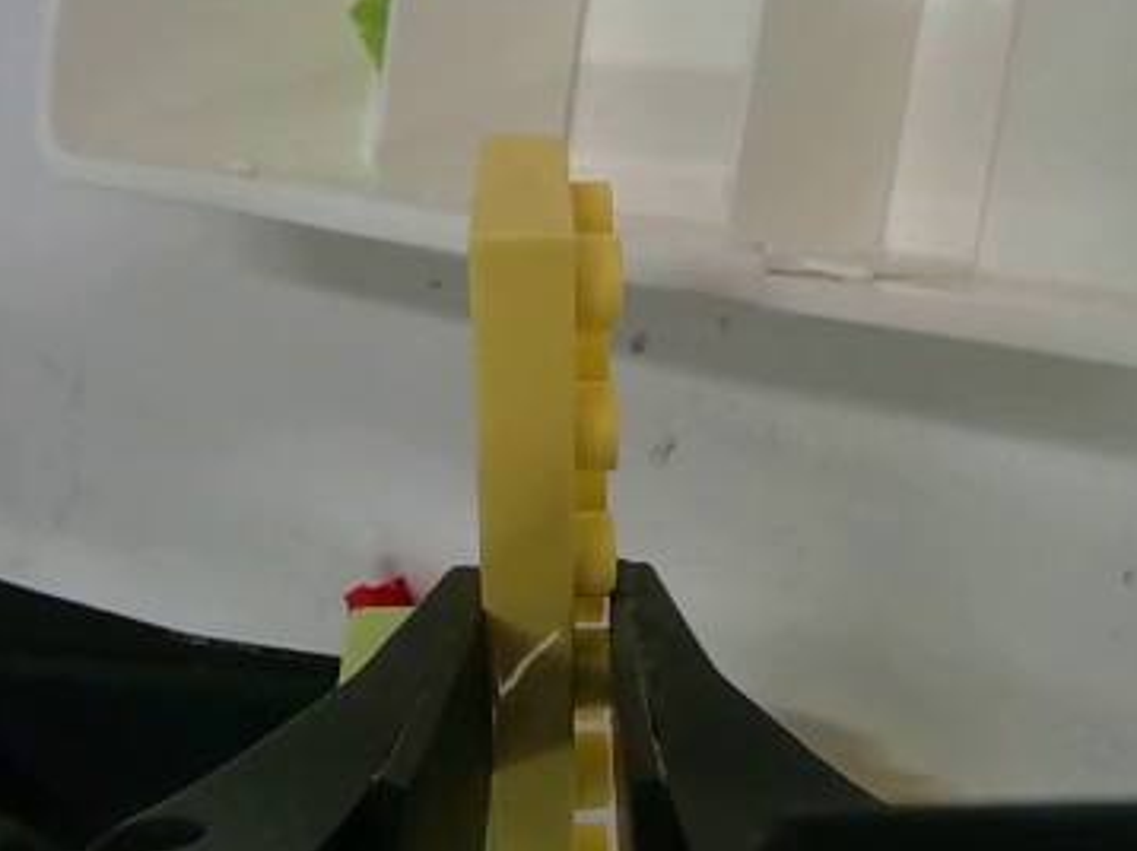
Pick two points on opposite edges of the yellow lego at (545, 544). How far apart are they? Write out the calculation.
True size ~ 1.4 cm
Opposite edges: (481, 544), (614, 544)
Apparent size = 614 - 481 = 133 px
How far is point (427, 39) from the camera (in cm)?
26.5
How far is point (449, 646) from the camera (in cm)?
11.4
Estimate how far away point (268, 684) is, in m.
0.17
